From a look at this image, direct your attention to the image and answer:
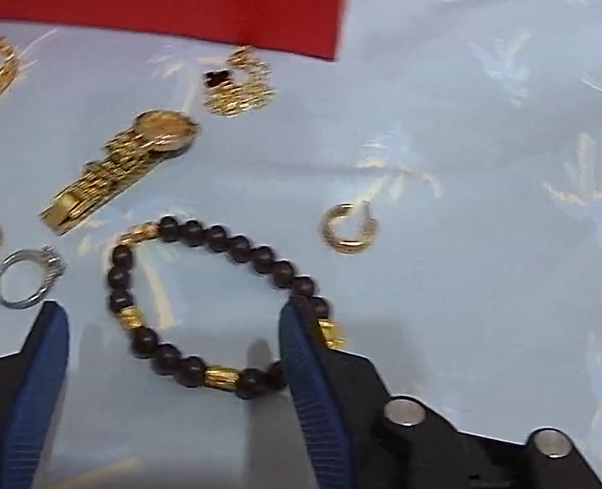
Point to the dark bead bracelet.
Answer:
[216,301]

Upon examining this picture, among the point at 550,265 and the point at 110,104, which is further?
the point at 110,104

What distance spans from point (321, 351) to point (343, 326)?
0.053m

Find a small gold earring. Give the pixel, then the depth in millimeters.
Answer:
[349,228], 175 millimeters

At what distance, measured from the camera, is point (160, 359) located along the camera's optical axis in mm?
137

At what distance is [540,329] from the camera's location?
0.160 metres

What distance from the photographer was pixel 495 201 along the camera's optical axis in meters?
0.187

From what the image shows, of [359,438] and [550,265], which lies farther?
[550,265]

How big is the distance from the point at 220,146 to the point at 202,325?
0.244 ft

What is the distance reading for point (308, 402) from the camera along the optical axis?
3.95 inches

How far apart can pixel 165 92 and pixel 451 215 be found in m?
0.126

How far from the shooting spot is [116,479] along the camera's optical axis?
0.119 m

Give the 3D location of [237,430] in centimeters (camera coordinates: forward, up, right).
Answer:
(13.3, -5.0, -1.5)

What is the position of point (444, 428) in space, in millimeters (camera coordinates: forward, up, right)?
(82, -31, 25)

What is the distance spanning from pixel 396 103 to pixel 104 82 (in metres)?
0.128

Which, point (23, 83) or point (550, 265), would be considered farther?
point (23, 83)

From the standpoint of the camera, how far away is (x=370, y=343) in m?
0.152

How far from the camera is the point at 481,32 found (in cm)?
25.0

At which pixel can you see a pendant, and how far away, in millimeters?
(236,87), 213 millimeters

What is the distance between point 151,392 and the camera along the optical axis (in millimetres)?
135
